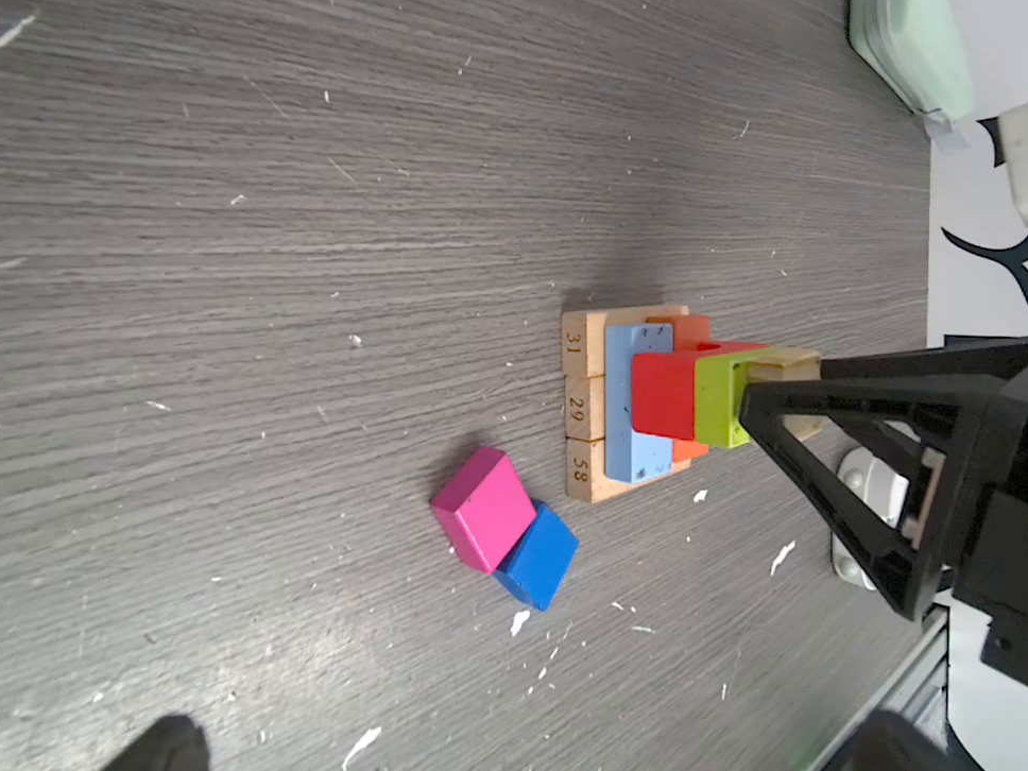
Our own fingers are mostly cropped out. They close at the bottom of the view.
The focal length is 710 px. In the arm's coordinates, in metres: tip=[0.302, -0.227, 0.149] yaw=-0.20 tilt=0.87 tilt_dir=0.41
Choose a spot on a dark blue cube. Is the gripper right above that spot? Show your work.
Dark blue cube: pixel (534, 567)
Spot straight below the gripper: (156, 553)
Offset right in the image ≈ 0.130 m
Offset up in the image ≈ -0.029 m
Image right, in the arm's axes = (cos(yaw), sin(yaw)) = (cos(-0.20), sin(-0.20)) = (0.980, -0.199)
Image up, in the arm's axes = (-sin(yaw), cos(yaw)) = (0.199, 0.980)
Move = offset right · image right + offset up · image up = 0.130 · (0.980, -0.199) + (-0.029) · (0.199, 0.980) = (0.122, -0.054) m
New position = tip + move = (0.302, -0.227) + (0.122, -0.054) = (0.424, -0.281) m
Distance to move = √(0.122² + (-0.054)²) = 0.133 m
Lined up (within 0.02 m)? 0.133 ≥ 0.02, so no
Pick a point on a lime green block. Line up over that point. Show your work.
Lime green block: pixel (719, 372)
Spot straight below the gripper: (156, 553)
Offset right in the image ≈ 0.170 m
Offset up in the image ≈ 0.042 m
Image right, in the arm's axes = (cos(yaw), sin(yaw)) = (cos(-0.20), sin(-0.20)) = (0.980, -0.199)
Image up, in the arm's axes = (-sin(yaw), cos(yaw)) = (0.199, 0.980)
Move = offset right · image right + offset up · image up = 0.170 · (0.980, -0.199) + 0.042 · (0.199, 0.980) = (0.175, 0.007) m
New position = tip + move = (0.302, -0.227) + (0.175, 0.007) = (0.477, -0.220) m
Distance to move = √(0.175² + 0.007²) = 0.175 m
Lined up before moving (within 0.02 m)? 0.175 ≥ 0.02, so no
